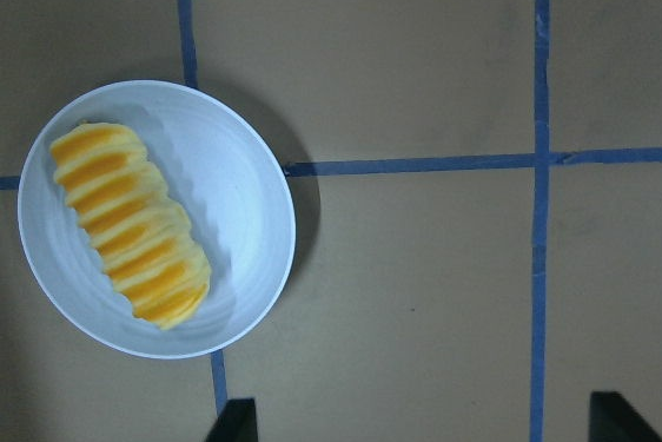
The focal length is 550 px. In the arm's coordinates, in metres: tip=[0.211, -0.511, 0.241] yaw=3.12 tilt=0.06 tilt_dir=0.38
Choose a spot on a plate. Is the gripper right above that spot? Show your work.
Plate: pixel (220, 171)
Where the gripper would land: (415, 248)
Error right in the picture ≈ -0.139 m
Error up in the picture ≈ 0.060 m
Picture right, in the arm's axes = (cos(yaw), sin(yaw)) = (cos(3.12), sin(3.12)) = (-1.000, 0.022)
Picture up, in the arm's axes = (-sin(yaw), cos(yaw)) = (-0.022, -1.000)
Move = error right * picture right + error up * picture up = -0.139 * (-1.000, 0.022) + 0.060 * (-0.022, -1.000) = (0.138, -0.063) m
Target = tip + move = (0.211, -0.511) + (0.138, -0.063) = (0.349, -0.574) m
Distance to move = sqrt(0.138^2 + (-0.063)^2) = 0.152 m
Lined up (within 0.02 m)? 0.152 >= 0.02, so no
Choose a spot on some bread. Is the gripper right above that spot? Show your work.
Bread: pixel (137, 228)
Where the gripper would land: (415, 248)
Error right in the picture ≈ -0.186 m
Error up in the picture ≈ 0.025 m
Picture right, in the arm's axes = (cos(yaw), sin(yaw)) = (cos(3.12), sin(3.12)) = (-1.000, 0.022)
Picture up, in the arm's axes = (-sin(yaw), cos(yaw)) = (-0.022, -1.000)
Move = error right * picture right + error up * picture up = -0.186 * (-1.000, 0.022) + 0.025 * (-0.022, -1.000) = (0.185, -0.029) m
Target = tip + move = (0.211, -0.511) + (0.185, -0.029) = (0.396, -0.540) m
Distance to move = sqrt(0.185^2 + (-0.029)^2) = 0.187 m
Lined up (within 0.02 m)? 0.187 >= 0.02, so no
